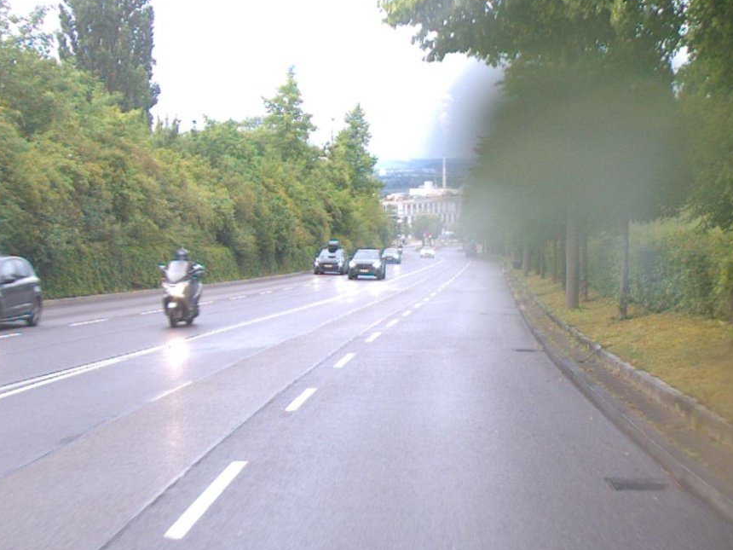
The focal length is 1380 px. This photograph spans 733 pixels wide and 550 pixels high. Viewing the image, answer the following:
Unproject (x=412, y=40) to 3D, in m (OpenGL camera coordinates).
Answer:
(0.54, 2.61, -16.07)

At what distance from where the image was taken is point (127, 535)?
305 inches

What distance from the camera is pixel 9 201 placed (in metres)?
37.0

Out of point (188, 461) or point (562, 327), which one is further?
point (562, 327)

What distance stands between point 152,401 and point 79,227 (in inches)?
1170

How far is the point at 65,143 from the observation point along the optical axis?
150 feet

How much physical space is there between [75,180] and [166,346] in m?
20.2

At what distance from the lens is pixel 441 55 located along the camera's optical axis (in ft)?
53.9

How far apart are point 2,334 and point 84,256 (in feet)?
60.1

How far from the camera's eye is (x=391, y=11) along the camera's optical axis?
1629 cm

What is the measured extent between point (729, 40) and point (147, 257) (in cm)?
3695

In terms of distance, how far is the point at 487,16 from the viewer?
635 inches

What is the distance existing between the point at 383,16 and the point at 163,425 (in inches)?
228

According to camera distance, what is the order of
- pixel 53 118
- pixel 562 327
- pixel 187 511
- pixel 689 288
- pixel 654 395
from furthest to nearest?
pixel 53 118 > pixel 562 327 > pixel 689 288 > pixel 654 395 > pixel 187 511

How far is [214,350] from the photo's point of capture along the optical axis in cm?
2257

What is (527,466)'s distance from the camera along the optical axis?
10.5 meters

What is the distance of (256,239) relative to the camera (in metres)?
75.8

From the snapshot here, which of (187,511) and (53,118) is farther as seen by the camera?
(53,118)

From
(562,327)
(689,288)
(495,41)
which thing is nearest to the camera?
(495,41)

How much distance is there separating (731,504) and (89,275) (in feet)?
121

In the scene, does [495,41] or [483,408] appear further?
[495,41]

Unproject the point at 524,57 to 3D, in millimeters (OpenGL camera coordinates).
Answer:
(1968, 2584, -17054)

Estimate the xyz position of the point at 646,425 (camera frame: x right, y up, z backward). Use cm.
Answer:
(247, -126, -1204)
